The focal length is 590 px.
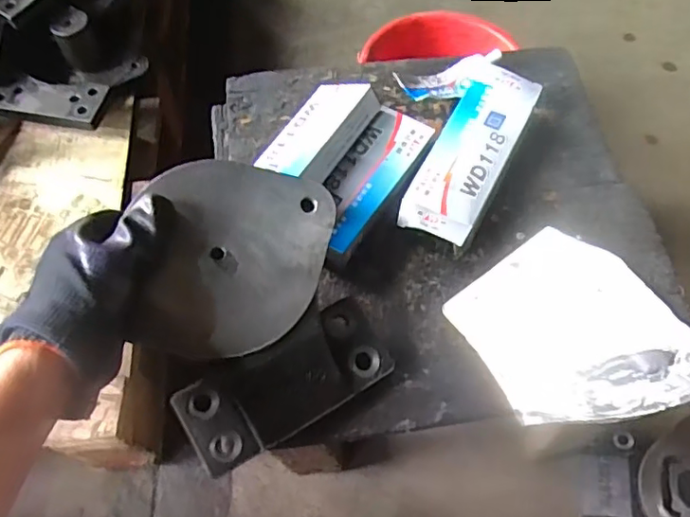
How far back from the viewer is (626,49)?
100.3 centimetres

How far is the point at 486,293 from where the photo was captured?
0.452 meters

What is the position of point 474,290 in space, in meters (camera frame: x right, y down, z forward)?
(0.100, 0.024, 0.455)

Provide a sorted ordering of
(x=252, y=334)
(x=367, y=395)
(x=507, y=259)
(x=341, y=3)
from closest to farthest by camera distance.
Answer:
(x=252, y=334) → (x=367, y=395) → (x=507, y=259) → (x=341, y=3)

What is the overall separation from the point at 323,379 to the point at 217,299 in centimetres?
9.0

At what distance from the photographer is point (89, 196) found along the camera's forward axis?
69.0 cm

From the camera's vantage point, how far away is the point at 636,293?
441 millimetres

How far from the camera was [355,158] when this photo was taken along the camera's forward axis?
491mm

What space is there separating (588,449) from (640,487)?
0.207 feet

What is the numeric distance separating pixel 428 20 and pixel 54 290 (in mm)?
640

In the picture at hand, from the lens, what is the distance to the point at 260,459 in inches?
27.32

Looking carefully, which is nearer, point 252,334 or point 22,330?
point 22,330

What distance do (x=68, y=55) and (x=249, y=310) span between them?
52.4 centimetres

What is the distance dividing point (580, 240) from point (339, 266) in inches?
7.66

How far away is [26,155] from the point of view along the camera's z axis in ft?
2.298

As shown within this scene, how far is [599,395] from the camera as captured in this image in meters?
0.409

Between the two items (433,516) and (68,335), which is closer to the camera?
(68,335)

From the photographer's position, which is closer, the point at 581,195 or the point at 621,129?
the point at 581,195

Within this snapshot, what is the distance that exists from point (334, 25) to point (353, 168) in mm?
631

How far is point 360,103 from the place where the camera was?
490 mm

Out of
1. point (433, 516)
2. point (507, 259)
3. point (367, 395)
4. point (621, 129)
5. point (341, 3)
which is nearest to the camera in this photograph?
point (367, 395)

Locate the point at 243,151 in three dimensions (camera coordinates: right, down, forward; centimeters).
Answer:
(-9.1, -9.5, 52.5)

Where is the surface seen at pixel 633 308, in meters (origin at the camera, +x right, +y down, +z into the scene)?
(0.213, 0.037, 0.435)
